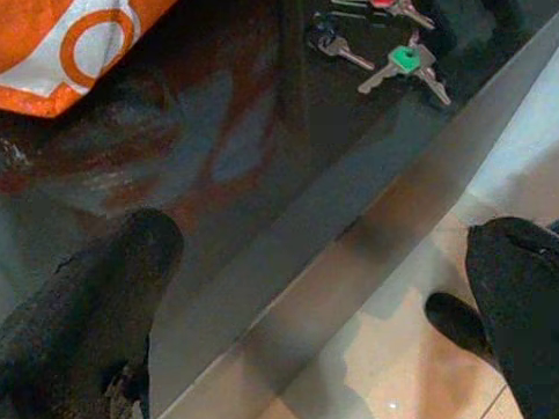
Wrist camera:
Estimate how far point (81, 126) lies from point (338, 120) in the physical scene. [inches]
Estimated: 7.0 inches.

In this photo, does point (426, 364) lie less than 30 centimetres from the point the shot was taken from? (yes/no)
no

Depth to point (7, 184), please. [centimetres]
It's 30.9 centimetres away.

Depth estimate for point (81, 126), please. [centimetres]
32.2 centimetres.

